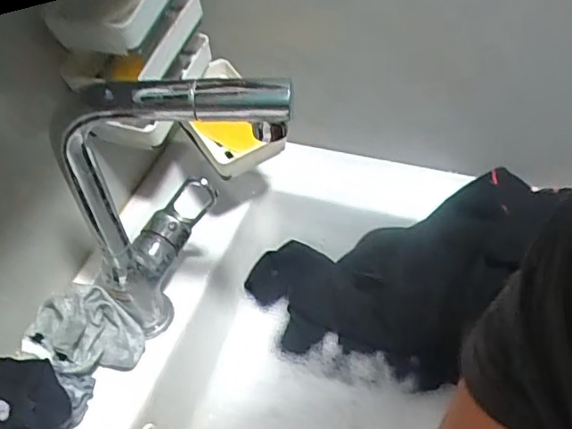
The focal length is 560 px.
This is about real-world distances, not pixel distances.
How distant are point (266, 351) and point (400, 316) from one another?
5.81 inches

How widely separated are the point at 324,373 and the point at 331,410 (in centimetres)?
3.8

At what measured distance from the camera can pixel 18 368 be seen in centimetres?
42.1

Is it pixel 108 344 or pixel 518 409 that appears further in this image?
pixel 108 344

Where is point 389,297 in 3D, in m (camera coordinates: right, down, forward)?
(0.107, 0.086, 0.572)

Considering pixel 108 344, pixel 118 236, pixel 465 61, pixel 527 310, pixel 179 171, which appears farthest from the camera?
pixel 179 171

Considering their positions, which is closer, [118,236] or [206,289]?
[118,236]

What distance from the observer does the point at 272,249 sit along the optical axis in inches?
25.64

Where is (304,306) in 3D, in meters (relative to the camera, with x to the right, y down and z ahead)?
(0.020, 0.102, 0.617)

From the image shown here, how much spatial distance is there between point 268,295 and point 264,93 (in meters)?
0.375

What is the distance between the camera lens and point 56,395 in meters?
0.422

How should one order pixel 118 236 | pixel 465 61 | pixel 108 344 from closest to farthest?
pixel 118 236, pixel 108 344, pixel 465 61

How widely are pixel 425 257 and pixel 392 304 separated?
0.203 ft

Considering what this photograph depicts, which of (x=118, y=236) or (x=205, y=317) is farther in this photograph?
(x=205, y=317)

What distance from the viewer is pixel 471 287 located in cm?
51.9

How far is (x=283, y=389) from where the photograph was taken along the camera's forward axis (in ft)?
1.895

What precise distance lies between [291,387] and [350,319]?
0.306 ft

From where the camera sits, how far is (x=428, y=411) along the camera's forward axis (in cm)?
54.0

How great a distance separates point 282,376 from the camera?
58.5cm

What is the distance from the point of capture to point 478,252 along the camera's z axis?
20.23 inches

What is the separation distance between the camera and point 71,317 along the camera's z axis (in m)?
0.438

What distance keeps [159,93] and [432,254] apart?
33.4 centimetres

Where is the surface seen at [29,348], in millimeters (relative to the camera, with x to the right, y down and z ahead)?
(-211, 111, 458)
